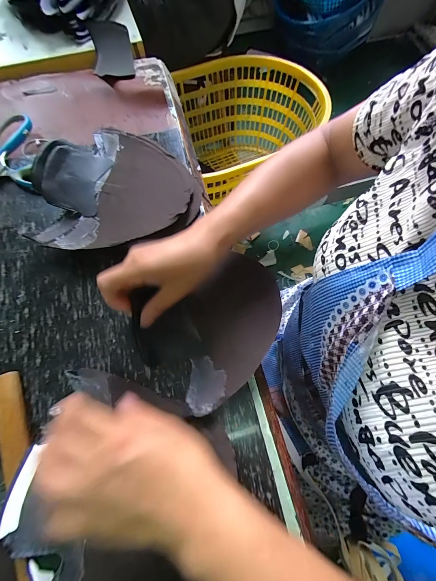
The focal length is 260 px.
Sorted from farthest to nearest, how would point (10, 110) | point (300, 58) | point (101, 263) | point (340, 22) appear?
point (300, 58) → point (340, 22) → point (10, 110) → point (101, 263)

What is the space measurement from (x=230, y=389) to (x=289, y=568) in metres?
0.140

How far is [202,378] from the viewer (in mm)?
289

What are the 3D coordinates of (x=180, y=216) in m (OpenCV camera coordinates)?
(-0.049, -0.099, 0.347)

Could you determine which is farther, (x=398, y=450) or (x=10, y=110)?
(x=10, y=110)

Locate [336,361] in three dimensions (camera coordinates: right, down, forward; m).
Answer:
(0.101, 0.060, 0.220)

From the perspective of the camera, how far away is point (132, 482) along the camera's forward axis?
174mm

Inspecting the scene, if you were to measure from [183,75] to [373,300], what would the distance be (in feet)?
3.192

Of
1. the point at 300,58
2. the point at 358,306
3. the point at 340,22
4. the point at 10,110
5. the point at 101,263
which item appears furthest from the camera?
the point at 300,58

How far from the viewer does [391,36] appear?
5.114 ft

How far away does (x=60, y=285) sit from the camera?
0.333 meters

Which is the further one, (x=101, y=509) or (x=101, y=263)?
(x=101, y=263)

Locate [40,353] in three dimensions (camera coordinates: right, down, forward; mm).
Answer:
(-207, 74, 304)

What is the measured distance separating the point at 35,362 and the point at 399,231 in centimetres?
38.3

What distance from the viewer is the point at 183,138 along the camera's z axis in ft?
1.426

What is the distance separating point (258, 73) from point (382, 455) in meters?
1.103

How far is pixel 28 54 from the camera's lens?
1.617ft

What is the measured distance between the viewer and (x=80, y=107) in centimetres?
46.0

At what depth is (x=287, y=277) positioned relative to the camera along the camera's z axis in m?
1.154

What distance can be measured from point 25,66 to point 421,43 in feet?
8.043

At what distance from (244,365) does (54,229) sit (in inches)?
11.55

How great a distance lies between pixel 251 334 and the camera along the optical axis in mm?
310

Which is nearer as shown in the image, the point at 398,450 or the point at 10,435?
the point at 398,450
